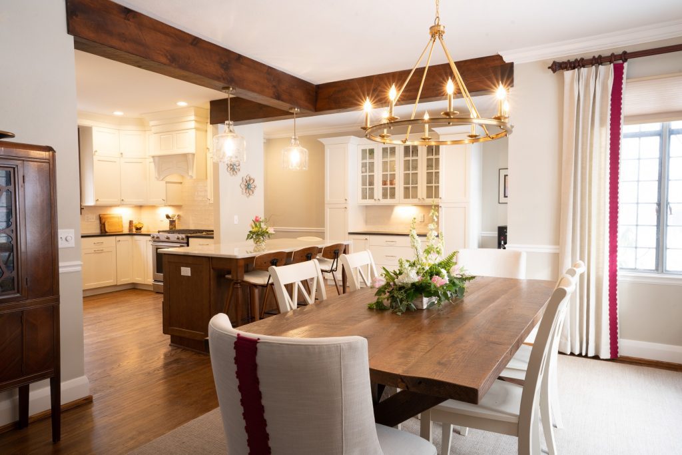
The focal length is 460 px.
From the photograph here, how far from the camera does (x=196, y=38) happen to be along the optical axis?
3.59 meters

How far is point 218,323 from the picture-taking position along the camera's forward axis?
1181 millimetres

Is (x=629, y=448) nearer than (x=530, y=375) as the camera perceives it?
No

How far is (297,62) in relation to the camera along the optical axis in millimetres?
4191

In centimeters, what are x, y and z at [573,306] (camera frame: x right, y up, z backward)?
(192, -65, -378)

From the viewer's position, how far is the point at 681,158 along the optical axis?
3.74m

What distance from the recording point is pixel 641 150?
3.88 meters

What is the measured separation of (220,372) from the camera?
1.16 metres

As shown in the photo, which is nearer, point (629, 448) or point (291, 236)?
point (629, 448)

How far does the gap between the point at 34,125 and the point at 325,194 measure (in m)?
4.95

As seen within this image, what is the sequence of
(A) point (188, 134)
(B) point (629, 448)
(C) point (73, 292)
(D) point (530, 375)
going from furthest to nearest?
1. (A) point (188, 134)
2. (C) point (73, 292)
3. (B) point (629, 448)
4. (D) point (530, 375)

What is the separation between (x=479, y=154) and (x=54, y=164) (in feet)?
18.3

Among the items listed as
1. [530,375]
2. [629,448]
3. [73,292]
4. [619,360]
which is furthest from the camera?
[619,360]

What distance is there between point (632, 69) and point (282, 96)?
298 cm

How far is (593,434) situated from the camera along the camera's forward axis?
249 centimetres

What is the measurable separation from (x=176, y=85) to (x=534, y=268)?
13.3 ft

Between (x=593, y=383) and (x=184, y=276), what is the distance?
3.33 meters

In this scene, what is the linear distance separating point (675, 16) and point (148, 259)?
6569 millimetres

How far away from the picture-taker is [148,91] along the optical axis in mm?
5230

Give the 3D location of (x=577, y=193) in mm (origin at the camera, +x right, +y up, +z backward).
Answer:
(1934, 277, -3746)

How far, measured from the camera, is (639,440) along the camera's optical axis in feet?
8.02

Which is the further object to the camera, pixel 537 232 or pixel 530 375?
pixel 537 232

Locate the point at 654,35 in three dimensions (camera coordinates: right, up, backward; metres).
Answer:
(2.36, 1.45, -3.46)
